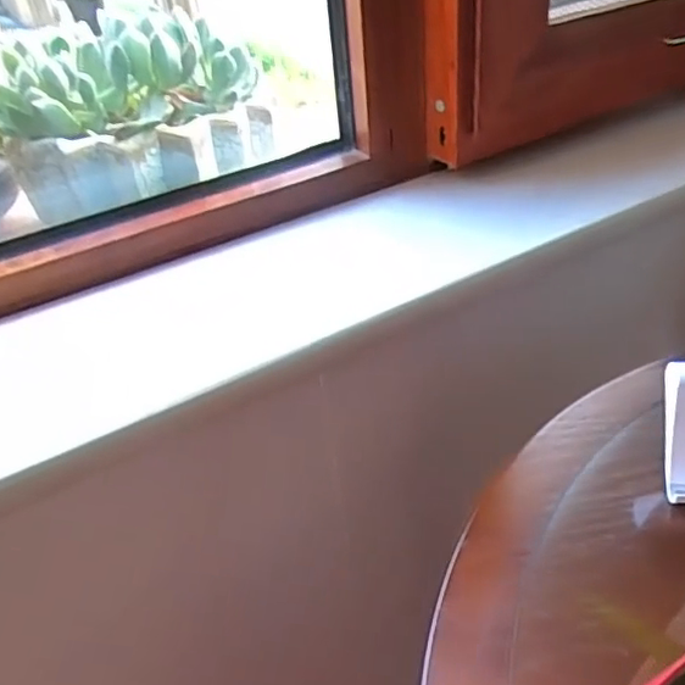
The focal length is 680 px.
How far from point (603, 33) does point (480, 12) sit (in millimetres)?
141

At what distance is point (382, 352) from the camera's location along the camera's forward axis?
0.485 metres

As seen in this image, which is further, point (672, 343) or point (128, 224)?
point (672, 343)

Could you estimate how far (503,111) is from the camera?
54.1 cm

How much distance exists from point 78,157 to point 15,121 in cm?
6.4

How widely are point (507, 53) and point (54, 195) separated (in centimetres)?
37.4

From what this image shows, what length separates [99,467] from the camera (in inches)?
16.15

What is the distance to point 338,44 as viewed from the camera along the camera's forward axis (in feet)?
1.743

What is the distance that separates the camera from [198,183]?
0.544 m

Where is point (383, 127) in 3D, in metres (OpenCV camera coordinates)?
(0.033, -0.173, 0.548)

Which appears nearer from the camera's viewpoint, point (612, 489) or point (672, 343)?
point (612, 489)

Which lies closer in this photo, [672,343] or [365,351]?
[365,351]

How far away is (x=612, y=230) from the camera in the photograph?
53.0 cm

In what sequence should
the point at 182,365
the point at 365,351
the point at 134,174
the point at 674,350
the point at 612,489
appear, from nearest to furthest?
the point at 612,489 → the point at 365,351 → the point at 134,174 → the point at 674,350 → the point at 182,365

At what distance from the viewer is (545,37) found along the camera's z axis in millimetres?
527

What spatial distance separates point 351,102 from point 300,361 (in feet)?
0.797

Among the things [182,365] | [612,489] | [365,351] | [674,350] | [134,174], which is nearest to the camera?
[612,489]

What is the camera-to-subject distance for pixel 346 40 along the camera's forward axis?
0.526 meters

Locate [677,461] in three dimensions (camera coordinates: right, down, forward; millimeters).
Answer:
(181, 64, 360)

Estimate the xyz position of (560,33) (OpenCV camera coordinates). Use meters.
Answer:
(0.172, -0.244, 0.532)

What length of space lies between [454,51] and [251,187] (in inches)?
7.51

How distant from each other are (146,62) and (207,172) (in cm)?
8.9

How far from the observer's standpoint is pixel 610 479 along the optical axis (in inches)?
14.85
